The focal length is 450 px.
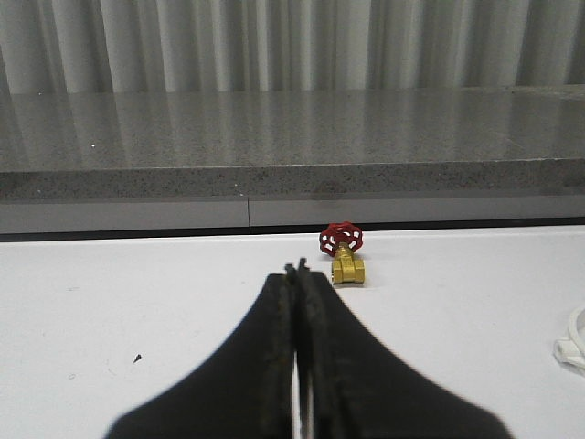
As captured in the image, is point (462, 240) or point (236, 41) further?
point (236, 41)

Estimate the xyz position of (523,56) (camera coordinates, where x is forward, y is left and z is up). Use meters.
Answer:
(1.136, -0.578, 0.359)

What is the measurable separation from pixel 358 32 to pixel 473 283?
78.2cm

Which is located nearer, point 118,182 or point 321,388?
point 321,388

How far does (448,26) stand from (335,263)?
34.01 inches

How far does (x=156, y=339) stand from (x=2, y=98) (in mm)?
966

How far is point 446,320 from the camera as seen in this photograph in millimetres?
429

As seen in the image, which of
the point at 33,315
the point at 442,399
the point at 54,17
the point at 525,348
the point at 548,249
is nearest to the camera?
the point at 442,399

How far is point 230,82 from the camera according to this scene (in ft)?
3.689

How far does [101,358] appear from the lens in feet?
1.292

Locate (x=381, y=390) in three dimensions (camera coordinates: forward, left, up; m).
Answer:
(0.067, -0.013, -0.028)

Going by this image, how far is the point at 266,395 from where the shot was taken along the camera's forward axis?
0.216ft

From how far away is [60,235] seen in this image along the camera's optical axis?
0.611m

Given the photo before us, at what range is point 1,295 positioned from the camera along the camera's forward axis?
48.5cm

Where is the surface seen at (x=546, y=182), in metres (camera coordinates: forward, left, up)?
(0.575, -0.322, 0.021)

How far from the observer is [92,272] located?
1.731ft

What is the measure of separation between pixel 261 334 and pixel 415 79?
1.151m

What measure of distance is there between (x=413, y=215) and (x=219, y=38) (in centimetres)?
70.1

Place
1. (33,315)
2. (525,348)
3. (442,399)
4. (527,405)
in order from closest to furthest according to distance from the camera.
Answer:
(442,399), (527,405), (525,348), (33,315)

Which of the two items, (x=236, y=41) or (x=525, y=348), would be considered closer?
(x=525, y=348)

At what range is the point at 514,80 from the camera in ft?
3.752

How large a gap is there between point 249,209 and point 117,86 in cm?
70.8

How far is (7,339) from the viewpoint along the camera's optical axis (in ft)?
1.371
